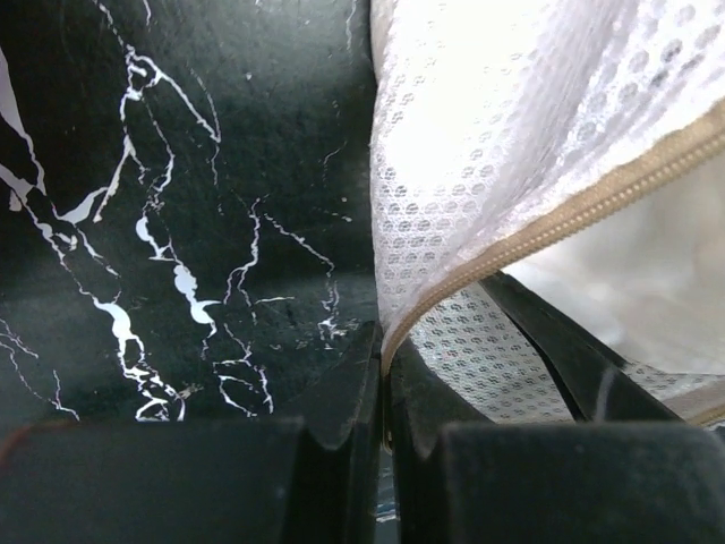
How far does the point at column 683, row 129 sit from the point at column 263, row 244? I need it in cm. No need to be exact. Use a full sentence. A string stretched from the point at column 263, row 244 to the point at column 683, row 129 would measure 17 centimetres.
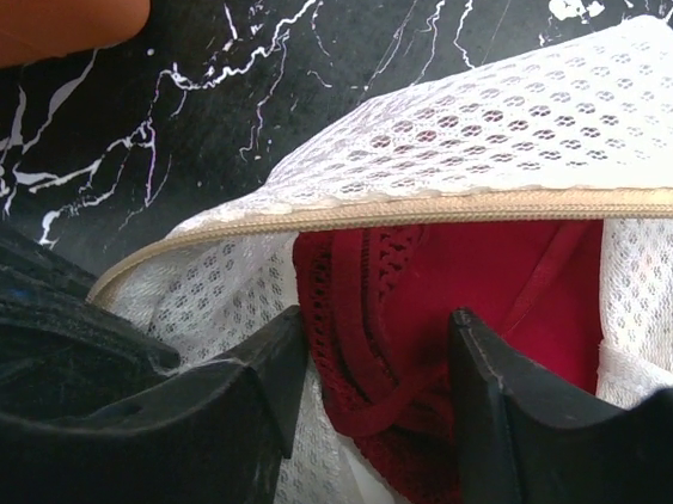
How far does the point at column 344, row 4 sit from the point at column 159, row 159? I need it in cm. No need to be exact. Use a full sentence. A string stretched from the point at column 159, row 159 to the point at column 344, row 4 would measure 11 centimetres.
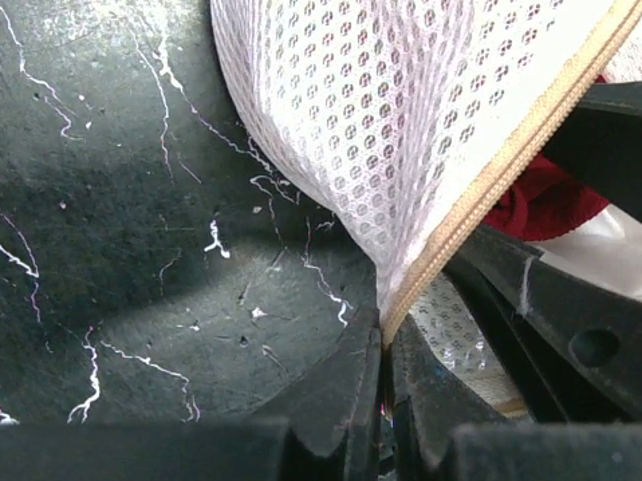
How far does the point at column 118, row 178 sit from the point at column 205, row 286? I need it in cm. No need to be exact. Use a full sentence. A string stretched from the point at column 205, row 286 to the point at column 118, row 178 would measure 5 centimetres.
